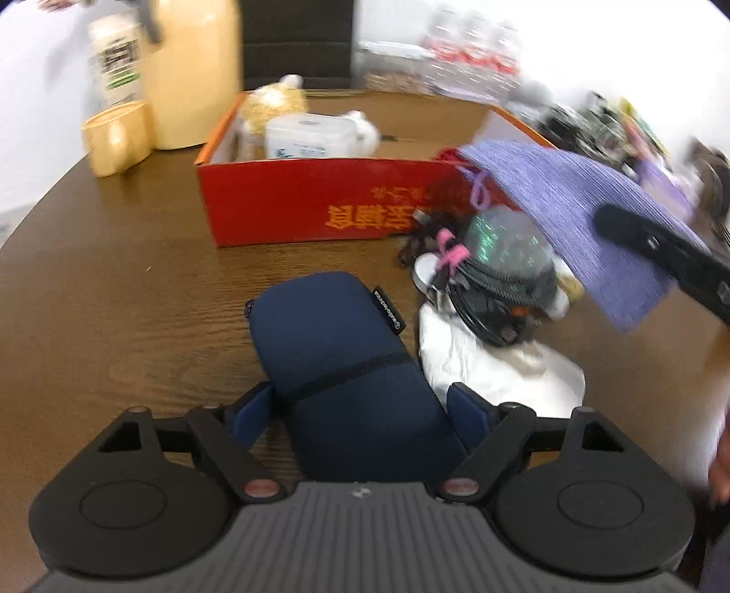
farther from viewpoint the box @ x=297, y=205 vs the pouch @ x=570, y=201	the box
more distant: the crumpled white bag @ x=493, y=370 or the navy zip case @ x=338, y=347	the crumpled white bag
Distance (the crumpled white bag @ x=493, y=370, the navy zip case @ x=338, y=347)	3.5 in
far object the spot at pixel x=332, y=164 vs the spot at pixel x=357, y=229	the spot at pixel x=357, y=229
